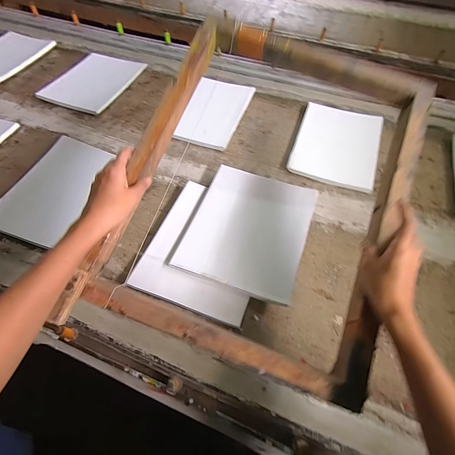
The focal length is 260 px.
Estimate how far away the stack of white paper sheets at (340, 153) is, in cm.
67.3
